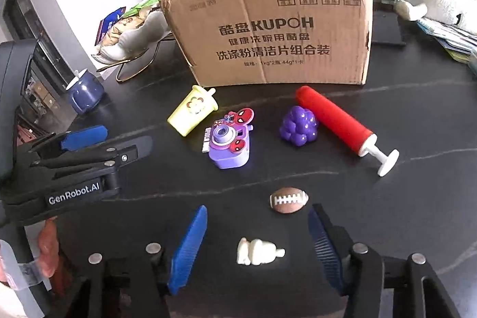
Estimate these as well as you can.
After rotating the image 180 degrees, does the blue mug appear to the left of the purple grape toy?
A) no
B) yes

A

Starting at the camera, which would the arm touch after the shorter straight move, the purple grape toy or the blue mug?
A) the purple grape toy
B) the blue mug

A

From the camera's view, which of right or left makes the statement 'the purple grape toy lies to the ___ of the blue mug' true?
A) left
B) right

B

